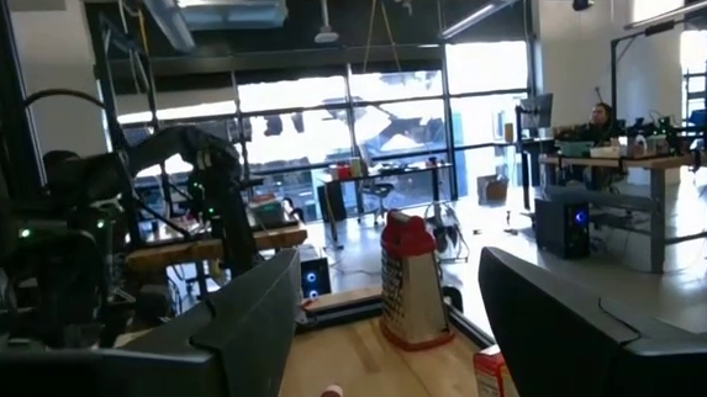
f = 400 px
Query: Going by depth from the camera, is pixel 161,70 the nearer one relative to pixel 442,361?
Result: no
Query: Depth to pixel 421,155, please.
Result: Roughly 5.07 meters from the viewpoint.
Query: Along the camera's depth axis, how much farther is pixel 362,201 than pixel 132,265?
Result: My estimate is 3.12 meters.
